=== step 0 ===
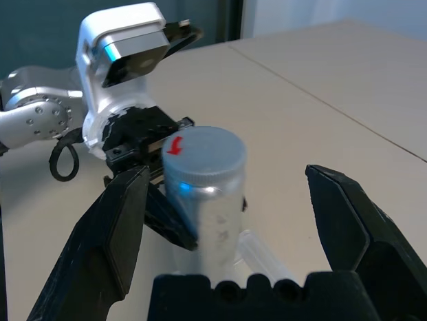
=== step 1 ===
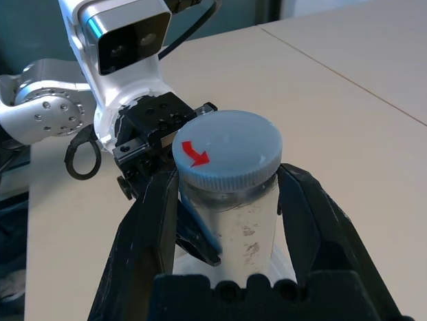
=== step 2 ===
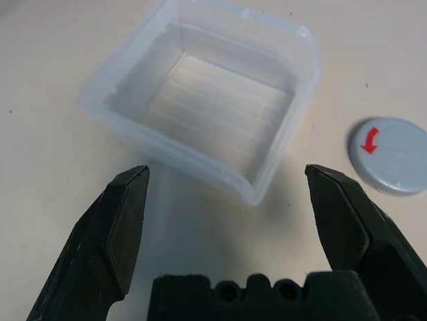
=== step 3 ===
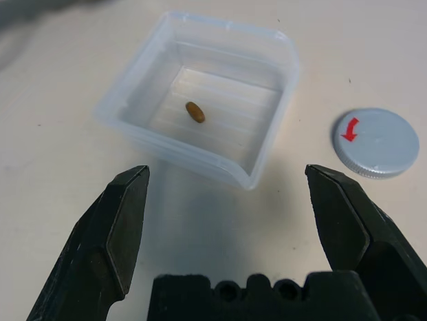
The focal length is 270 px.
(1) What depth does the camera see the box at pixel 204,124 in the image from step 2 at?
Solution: about 0.151 m
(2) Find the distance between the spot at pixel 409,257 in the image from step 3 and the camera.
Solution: about 0.069 m
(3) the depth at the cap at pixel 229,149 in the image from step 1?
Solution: about 0.106 m
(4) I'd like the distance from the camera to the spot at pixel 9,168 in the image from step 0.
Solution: about 0.365 m
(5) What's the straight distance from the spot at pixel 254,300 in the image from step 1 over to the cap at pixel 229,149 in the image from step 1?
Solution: about 0.059 m
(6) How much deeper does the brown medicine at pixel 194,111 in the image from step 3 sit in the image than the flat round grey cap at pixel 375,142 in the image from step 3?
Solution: about 0.023 m
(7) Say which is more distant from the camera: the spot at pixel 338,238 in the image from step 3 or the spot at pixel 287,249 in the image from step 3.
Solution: the spot at pixel 287,249 in the image from step 3
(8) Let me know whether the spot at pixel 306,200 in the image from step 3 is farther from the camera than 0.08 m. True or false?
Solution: true
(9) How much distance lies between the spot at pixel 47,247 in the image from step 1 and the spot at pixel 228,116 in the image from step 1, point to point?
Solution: about 0.268 m
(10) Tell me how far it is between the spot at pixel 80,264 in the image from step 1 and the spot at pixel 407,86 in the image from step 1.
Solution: about 0.512 m
